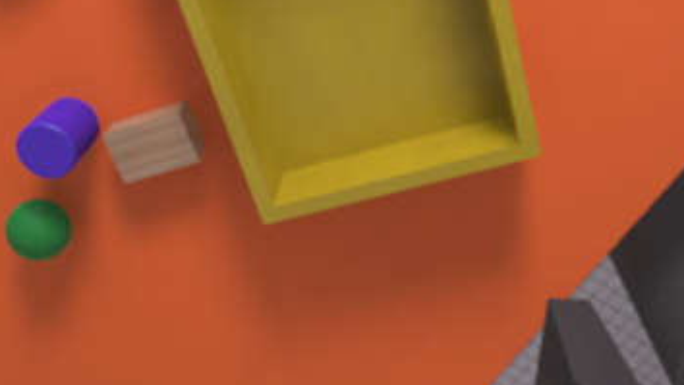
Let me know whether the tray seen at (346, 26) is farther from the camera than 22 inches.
no
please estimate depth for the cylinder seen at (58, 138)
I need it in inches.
Depth: 15.2 inches.
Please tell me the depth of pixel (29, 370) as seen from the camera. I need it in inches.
19.4 inches or so.
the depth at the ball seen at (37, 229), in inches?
16.4 inches from the camera.
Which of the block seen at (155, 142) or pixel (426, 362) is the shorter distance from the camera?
The block seen at (155, 142) is closest.
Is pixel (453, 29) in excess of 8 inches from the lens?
yes
